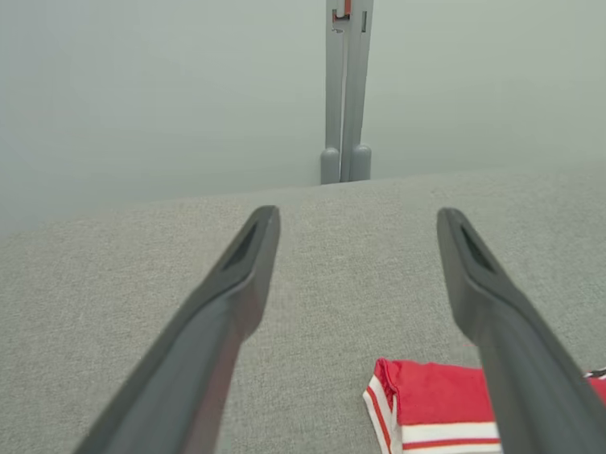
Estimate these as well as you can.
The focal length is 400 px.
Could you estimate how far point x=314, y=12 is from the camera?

629 millimetres.

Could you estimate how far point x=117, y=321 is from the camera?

346 millimetres.

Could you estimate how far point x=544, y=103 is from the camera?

814 millimetres.

